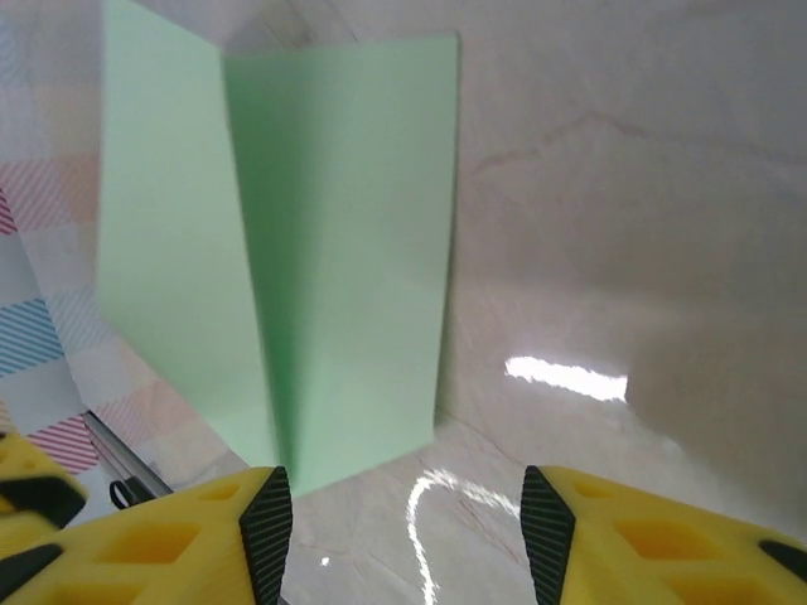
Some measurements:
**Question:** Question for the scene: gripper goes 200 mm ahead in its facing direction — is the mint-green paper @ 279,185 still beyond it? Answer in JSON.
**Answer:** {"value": false}

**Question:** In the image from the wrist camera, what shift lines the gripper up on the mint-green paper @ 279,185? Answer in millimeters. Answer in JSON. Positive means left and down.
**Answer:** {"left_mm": 41, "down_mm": -35}

